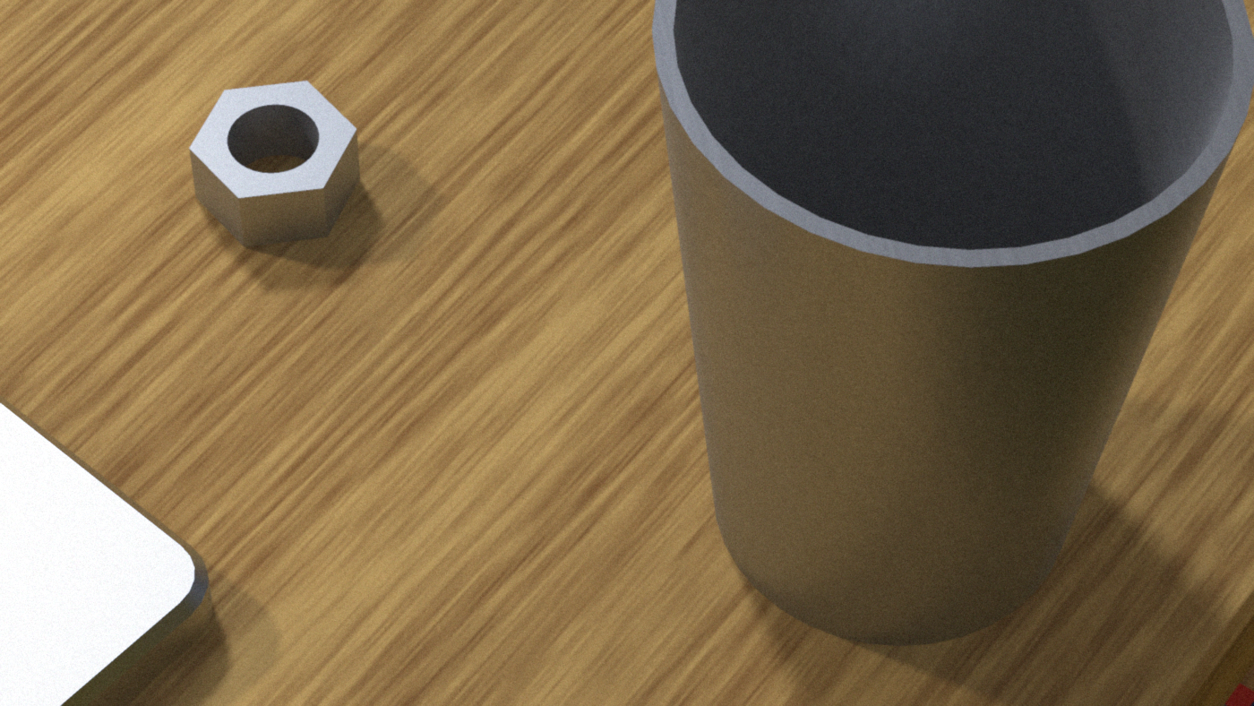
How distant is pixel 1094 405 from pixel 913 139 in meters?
0.066

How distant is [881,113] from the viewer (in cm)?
52.8

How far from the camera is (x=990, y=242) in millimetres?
543

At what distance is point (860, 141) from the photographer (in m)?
0.531

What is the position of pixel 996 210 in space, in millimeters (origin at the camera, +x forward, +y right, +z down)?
(538, 60, -23)

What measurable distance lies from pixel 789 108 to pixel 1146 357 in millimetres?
93

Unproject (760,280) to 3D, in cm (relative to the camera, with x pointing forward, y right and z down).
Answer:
(46.2, 1.9, -1.0)

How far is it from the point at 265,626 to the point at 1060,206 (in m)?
0.145

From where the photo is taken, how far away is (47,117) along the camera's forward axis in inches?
23.77

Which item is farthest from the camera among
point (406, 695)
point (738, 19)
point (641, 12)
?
point (641, 12)

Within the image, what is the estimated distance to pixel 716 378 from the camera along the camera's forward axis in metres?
0.501

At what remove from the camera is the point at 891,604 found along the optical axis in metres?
0.524

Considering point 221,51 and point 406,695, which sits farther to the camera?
point 221,51

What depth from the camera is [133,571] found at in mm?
529

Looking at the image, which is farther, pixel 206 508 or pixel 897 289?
pixel 206 508

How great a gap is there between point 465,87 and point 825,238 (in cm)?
18.0

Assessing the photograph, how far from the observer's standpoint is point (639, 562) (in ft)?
1.790
